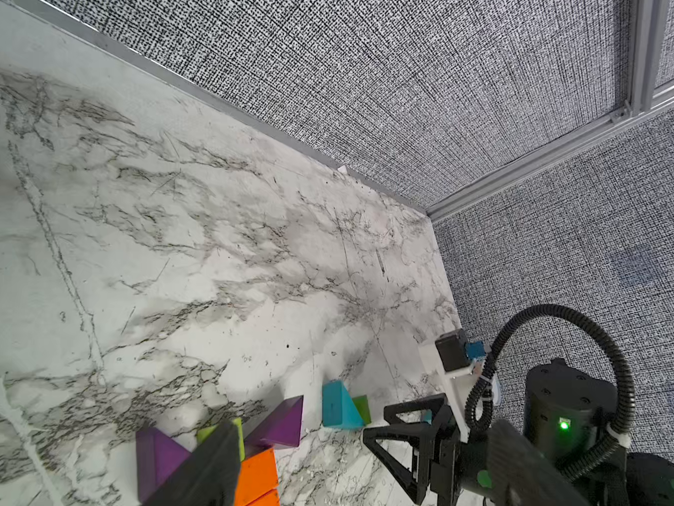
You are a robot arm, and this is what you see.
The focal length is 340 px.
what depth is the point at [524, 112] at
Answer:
59.1 cm
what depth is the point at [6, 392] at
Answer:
20.2 cm
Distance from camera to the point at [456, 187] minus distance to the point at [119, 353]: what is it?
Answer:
53.9 cm
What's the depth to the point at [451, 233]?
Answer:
82.3 cm
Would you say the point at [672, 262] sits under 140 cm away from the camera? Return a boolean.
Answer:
True
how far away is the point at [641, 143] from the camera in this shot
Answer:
61.3 cm
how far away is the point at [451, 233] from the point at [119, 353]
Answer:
73.4 cm
